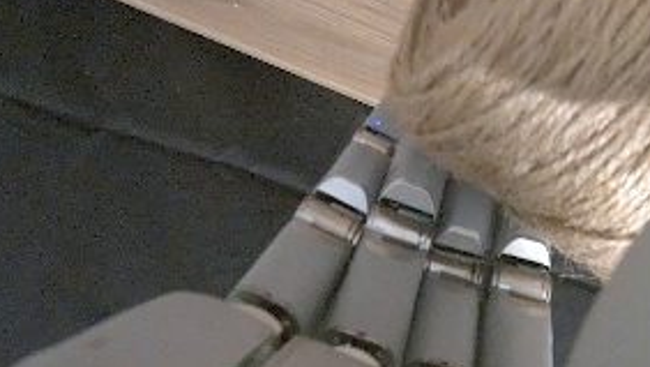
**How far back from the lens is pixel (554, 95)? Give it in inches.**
Somewhere near 3.7 inches.

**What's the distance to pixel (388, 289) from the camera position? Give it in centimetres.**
Looks like 10.6 centimetres.

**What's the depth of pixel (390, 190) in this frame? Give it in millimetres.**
125 millimetres.

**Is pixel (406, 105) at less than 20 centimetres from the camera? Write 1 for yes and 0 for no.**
1

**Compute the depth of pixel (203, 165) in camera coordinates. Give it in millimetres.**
I'd say 526 millimetres.

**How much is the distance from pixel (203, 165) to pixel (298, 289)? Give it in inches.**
About 17.2 inches.

